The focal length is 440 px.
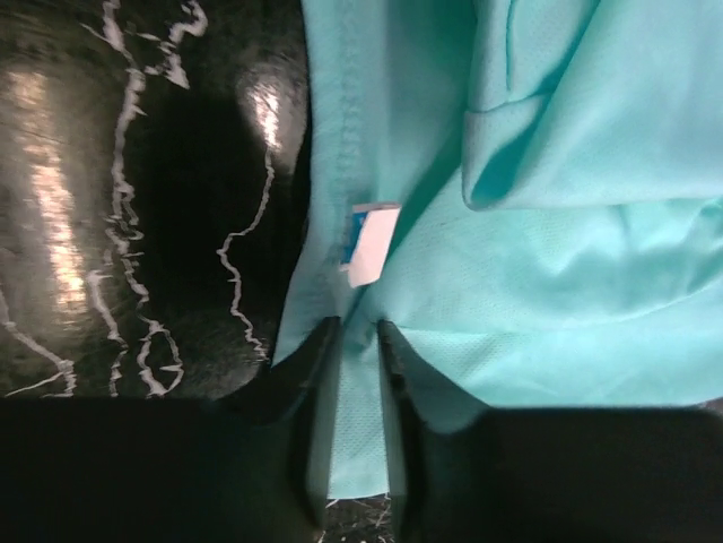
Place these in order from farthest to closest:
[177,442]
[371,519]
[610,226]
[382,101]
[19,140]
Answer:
[371,519]
[610,226]
[382,101]
[19,140]
[177,442]

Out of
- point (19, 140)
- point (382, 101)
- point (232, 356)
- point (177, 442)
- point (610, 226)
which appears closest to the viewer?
point (177, 442)

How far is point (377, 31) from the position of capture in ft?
0.370

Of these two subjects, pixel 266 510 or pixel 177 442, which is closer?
pixel 177 442

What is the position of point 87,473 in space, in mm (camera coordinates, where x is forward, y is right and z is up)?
(31, -20, -14)

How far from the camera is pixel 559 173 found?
10.7 centimetres

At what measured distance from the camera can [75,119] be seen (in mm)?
98

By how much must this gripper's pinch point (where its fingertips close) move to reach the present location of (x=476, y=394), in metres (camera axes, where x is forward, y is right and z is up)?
(0.036, 0.050, -0.031)

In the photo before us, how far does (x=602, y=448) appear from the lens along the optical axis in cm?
3.2

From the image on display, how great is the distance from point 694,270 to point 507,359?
0.334ft

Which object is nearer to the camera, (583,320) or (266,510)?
(266,510)

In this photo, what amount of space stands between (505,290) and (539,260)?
1.8 centimetres

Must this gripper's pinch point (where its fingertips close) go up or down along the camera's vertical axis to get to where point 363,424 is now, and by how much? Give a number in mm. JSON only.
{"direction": "down", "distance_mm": 37}

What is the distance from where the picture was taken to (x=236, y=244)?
12.6 centimetres

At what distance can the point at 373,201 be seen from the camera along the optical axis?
0.129 metres

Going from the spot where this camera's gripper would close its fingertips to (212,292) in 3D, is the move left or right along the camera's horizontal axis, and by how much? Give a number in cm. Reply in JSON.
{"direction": "left", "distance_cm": 4.2}

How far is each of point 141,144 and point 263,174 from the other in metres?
0.030

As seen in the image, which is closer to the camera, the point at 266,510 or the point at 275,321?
the point at 266,510

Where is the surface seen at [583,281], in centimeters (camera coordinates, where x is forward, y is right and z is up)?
(17.4, 8.8, -0.2)

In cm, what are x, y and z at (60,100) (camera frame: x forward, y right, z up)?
(9.5, -6.6, 3.8)

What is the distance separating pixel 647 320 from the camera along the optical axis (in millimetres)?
217

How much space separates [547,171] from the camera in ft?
0.342

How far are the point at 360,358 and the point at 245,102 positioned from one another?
89 mm

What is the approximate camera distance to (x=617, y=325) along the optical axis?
0.208 meters

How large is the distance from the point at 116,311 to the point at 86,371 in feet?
0.069

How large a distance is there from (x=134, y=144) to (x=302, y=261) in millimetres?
52

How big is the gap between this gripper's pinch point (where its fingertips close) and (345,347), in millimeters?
7
